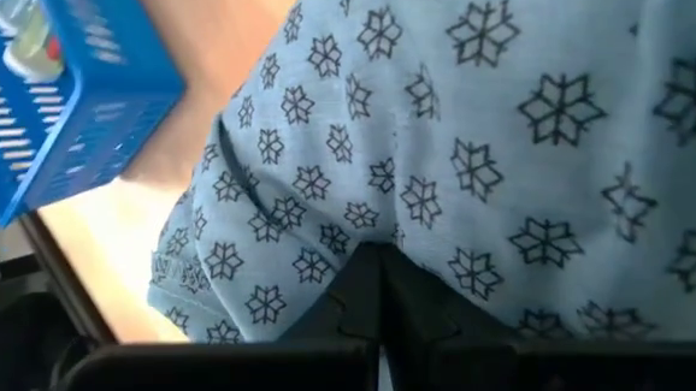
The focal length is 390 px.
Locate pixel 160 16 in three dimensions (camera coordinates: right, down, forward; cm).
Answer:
(-9.3, -8.9, 19.1)

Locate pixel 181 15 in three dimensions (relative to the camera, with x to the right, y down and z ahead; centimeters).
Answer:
(-8.0, -8.6, 18.5)

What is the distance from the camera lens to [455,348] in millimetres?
55

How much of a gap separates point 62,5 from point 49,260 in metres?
0.206

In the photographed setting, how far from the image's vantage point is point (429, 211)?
0.283 ft

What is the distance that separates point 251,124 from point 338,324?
69 mm

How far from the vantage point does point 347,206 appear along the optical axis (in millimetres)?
100

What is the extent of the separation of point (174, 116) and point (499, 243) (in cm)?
17.6

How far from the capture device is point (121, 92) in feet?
0.509

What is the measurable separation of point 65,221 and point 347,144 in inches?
10.50

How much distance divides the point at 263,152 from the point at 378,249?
41mm

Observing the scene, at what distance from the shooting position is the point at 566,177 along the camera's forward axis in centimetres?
7.6

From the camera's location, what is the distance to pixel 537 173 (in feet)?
0.252

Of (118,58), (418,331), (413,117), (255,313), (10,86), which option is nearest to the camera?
(418,331)

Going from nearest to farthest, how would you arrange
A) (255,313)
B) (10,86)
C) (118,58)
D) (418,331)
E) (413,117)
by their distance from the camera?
(418,331) < (413,117) < (255,313) < (118,58) < (10,86)

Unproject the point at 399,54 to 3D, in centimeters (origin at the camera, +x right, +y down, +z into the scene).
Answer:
(1.1, -3.1, 8.6)

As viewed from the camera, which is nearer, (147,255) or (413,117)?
(413,117)

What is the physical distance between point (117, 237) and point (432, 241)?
0.226 meters

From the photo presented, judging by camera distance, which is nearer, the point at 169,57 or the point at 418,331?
the point at 418,331

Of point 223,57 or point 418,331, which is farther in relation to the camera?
point 223,57

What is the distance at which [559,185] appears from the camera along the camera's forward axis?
77 mm

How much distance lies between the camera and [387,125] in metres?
0.091

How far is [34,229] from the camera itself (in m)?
0.287
